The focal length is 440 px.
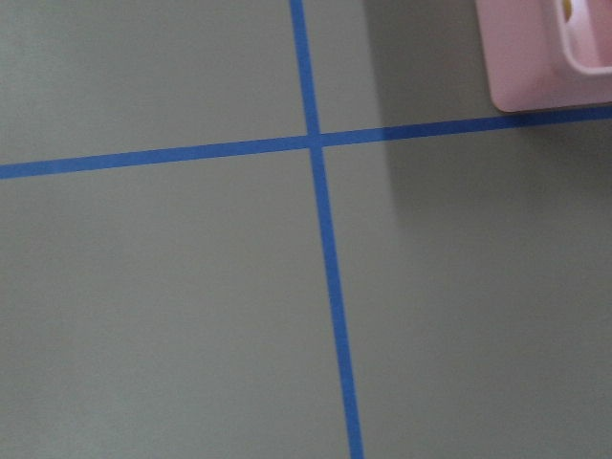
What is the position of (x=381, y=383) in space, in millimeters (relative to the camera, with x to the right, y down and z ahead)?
(55, 112, 328)

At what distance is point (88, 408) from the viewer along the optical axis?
316 millimetres

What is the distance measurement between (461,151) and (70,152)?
0.946 ft

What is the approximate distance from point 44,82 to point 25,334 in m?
0.181

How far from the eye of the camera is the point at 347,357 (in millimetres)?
327

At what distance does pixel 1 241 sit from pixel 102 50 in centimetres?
15.6

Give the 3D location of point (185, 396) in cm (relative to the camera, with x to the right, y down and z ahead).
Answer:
(-8.7, 11.8, 32.0)

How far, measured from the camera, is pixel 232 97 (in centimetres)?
32.9

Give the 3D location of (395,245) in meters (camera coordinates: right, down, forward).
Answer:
(0.066, 0.010, 0.332)

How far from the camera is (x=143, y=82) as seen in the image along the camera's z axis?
325 mm

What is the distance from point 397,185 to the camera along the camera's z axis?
0.333m

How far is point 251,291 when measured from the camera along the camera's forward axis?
32.5 cm

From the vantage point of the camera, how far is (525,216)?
1.109 feet

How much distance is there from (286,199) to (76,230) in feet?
0.501

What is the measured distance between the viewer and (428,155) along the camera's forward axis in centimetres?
33.6

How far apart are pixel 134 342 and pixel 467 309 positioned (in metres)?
0.245

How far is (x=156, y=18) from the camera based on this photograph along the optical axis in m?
0.327

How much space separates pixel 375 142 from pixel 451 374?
0.597ft
